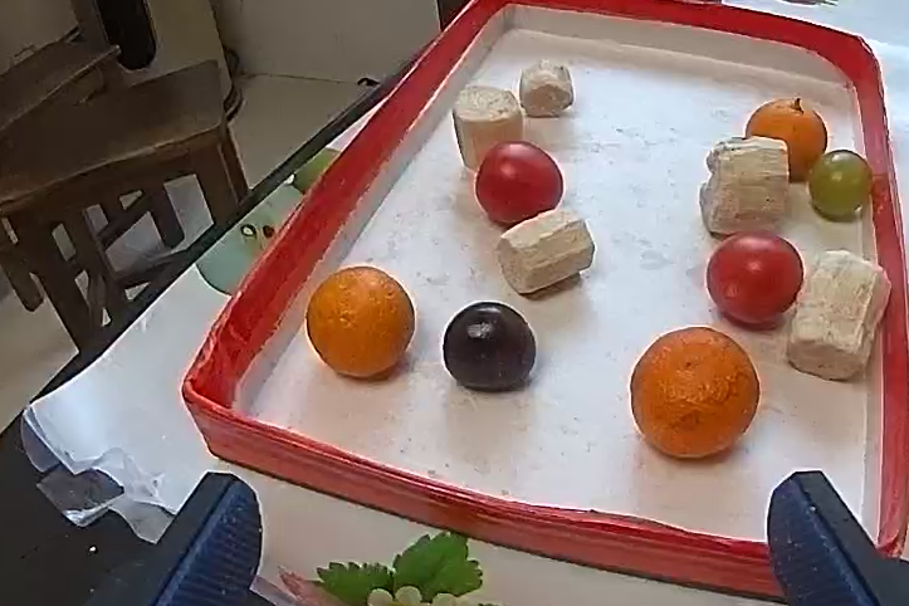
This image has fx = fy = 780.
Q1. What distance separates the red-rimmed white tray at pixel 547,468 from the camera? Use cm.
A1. 21.7 centimeters

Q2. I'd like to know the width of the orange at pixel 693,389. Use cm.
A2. 3.5 centimeters

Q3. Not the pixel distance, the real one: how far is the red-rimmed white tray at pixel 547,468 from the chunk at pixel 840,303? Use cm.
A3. 10.2 centimeters

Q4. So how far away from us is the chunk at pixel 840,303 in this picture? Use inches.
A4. 8.8 inches

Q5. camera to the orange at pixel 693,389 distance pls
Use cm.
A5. 19.9 centimeters

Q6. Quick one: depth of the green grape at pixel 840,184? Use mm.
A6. 285 millimeters

